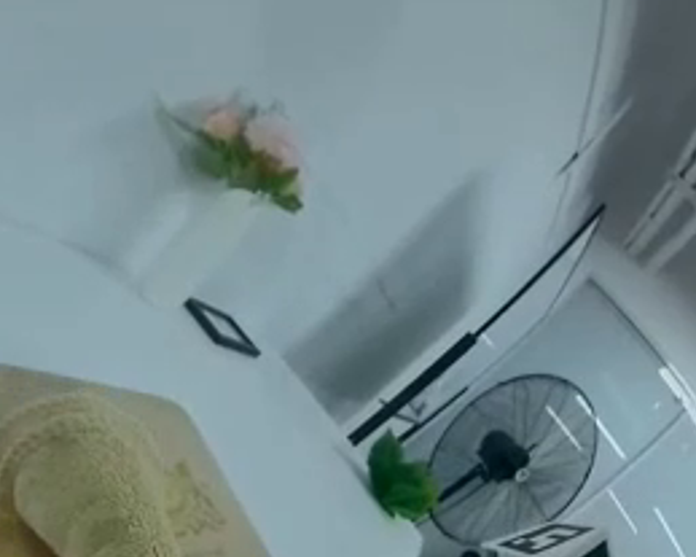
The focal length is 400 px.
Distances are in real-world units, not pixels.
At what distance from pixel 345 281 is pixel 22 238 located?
34.56 inches

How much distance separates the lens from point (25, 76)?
337 mm

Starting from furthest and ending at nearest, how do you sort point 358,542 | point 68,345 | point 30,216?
point 358,542 → point 30,216 → point 68,345

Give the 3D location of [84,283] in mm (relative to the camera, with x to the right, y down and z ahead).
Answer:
(-298, -11, 416)

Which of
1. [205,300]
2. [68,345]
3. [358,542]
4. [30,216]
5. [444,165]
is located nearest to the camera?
[68,345]

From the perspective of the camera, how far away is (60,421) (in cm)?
8.8

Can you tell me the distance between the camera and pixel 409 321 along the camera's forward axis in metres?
1.881

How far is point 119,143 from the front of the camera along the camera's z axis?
18.34 inches

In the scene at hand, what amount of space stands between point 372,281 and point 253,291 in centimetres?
49.5

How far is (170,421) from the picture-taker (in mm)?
240

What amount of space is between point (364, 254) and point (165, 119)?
0.714 meters

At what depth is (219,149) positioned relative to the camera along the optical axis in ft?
1.746

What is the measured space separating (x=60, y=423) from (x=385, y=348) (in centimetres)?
187.8

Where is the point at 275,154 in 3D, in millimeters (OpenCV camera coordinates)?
(-81, -153, 520)

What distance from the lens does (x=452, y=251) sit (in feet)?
5.444

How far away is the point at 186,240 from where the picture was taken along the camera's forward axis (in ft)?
1.771

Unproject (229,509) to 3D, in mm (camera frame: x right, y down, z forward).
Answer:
(-64, 139, 214)

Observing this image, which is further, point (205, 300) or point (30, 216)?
point (205, 300)

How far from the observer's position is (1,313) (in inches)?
9.60

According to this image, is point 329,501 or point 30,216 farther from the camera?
point 329,501

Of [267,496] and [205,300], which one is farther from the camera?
[205,300]

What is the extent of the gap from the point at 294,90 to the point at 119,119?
27.5cm

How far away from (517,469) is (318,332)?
111.5 cm
